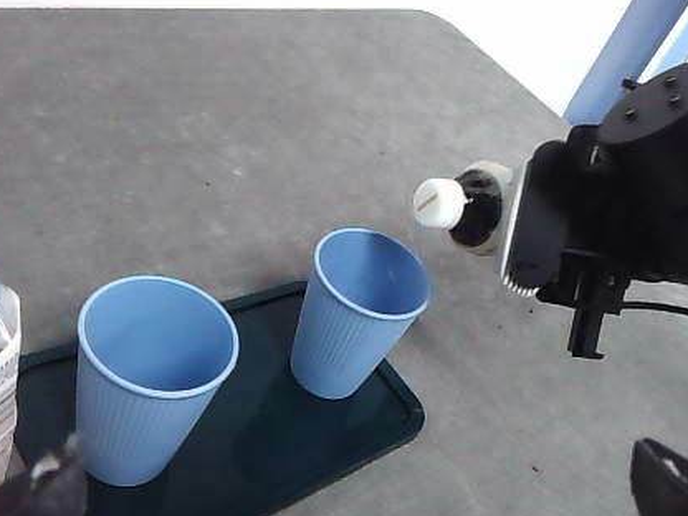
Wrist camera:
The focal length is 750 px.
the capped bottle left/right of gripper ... right
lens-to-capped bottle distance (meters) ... 0.436
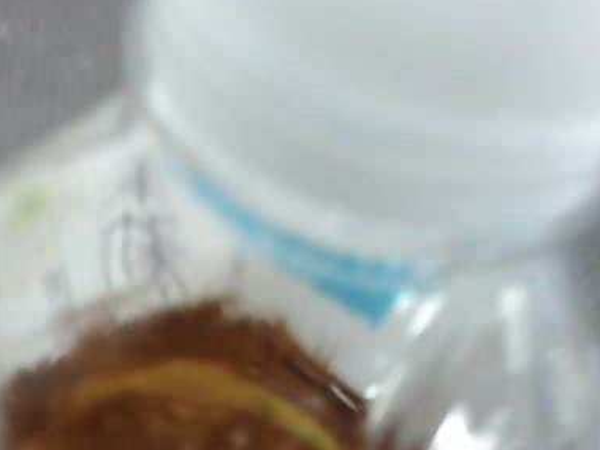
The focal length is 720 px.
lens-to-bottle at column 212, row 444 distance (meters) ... 0.178
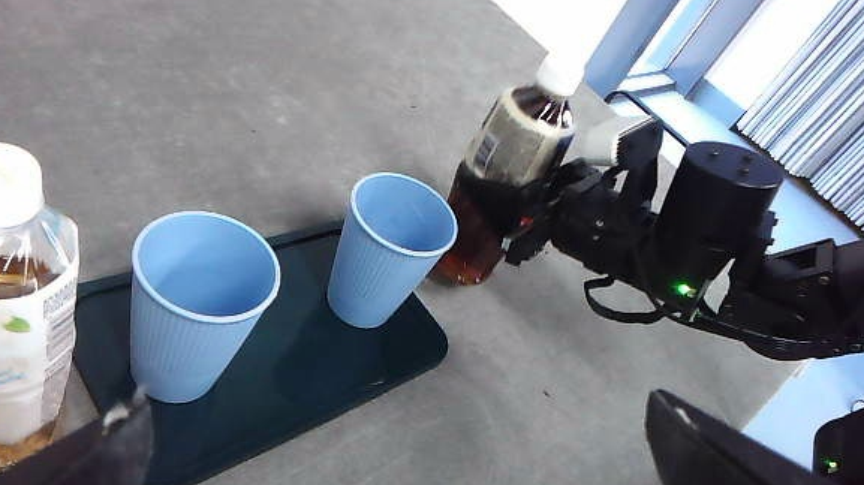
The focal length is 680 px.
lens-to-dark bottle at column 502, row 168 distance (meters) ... 0.511
